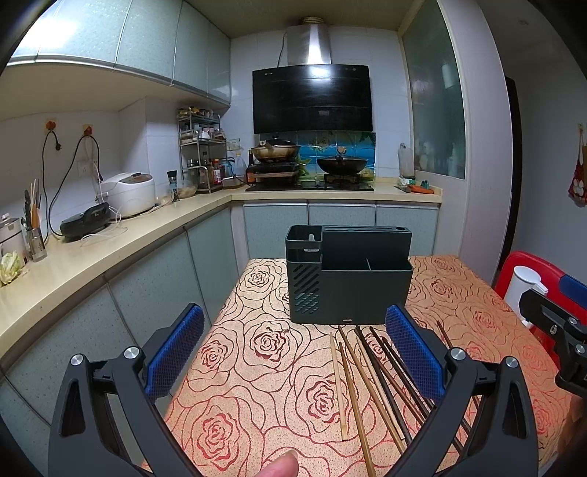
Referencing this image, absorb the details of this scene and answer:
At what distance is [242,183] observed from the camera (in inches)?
62.88

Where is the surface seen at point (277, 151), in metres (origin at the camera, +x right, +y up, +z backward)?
(-0.092, 0.551, -1.281)

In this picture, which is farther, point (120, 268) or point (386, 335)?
point (120, 268)

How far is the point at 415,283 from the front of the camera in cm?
48.7

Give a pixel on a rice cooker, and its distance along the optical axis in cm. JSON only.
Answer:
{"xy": [128, 193], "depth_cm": 81.0}

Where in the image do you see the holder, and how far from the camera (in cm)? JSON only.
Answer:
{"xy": [349, 286], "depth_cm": 35.1}

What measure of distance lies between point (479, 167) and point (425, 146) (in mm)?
586

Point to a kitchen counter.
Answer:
(92, 257)

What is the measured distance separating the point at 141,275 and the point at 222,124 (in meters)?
1.468

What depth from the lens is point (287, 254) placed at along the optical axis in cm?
35.2

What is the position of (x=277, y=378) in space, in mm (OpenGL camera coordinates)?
(-21, -193, -281)

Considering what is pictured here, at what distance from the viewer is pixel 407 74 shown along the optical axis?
1.213m

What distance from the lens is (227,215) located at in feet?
4.020

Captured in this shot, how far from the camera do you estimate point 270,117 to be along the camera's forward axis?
1.429 meters

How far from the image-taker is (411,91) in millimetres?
1254

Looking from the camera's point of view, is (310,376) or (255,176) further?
(255,176)

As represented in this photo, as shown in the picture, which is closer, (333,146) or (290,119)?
(290,119)

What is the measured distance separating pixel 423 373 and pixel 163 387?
100 millimetres

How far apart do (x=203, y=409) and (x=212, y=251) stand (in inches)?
35.63

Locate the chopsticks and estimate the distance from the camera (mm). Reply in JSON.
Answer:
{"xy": [367, 382], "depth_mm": 256}

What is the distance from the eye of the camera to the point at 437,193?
1074 millimetres
